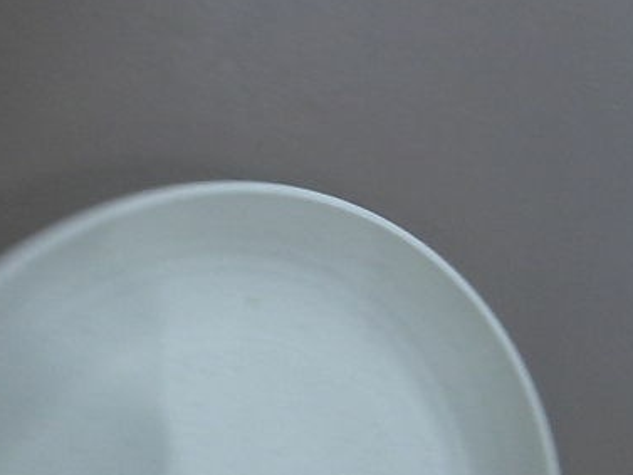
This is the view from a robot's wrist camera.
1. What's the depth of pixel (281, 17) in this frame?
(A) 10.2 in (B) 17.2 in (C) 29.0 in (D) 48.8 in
A
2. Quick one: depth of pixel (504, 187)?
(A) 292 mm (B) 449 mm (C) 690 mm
A
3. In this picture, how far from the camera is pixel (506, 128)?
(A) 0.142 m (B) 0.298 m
B
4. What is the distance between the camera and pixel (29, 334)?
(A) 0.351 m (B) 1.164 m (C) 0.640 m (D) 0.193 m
D
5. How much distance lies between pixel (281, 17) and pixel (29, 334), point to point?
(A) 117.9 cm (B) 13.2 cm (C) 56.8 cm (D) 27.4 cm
B
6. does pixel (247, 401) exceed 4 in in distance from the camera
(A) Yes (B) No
A
